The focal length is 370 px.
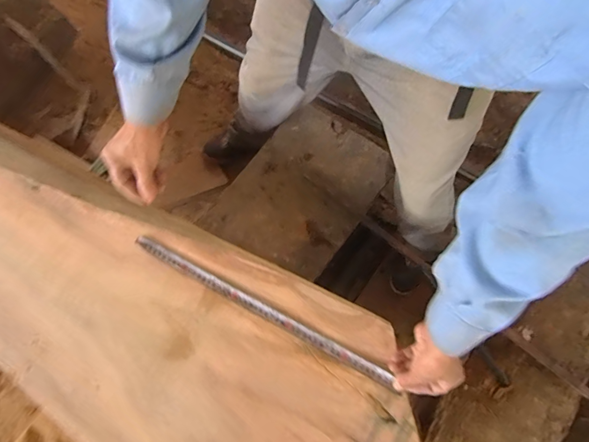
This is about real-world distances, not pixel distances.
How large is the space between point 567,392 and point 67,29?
5.835 feet

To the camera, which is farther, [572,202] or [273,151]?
[273,151]

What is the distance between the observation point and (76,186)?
0.657 metres

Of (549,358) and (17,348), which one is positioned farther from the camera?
(549,358)

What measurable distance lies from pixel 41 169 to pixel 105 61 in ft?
2.766

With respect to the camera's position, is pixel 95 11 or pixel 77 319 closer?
pixel 77 319

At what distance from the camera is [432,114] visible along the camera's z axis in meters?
0.578

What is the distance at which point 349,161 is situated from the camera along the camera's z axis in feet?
3.099

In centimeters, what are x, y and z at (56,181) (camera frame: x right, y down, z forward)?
(-44.2, -7.3, 65.4)

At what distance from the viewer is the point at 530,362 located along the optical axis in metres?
0.812

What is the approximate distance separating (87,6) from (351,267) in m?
1.337

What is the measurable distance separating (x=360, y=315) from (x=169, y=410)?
0.326 m

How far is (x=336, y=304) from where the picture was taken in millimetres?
603

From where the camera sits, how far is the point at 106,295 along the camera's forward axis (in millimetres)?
594

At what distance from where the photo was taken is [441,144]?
0.614 meters

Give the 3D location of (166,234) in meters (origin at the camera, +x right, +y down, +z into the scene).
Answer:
(-0.224, 0.024, 0.627)

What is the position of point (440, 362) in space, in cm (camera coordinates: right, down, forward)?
(19.0, 18.4, 49.2)

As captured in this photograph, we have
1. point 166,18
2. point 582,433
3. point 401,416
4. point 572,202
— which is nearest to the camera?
point 572,202

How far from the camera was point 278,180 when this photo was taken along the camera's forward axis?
92.6 cm

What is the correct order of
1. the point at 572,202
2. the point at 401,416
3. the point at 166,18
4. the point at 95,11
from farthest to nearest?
1. the point at 95,11
2. the point at 401,416
3. the point at 166,18
4. the point at 572,202

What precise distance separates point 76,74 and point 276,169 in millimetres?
907

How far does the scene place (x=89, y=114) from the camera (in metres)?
1.255

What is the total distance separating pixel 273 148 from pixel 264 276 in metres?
0.438
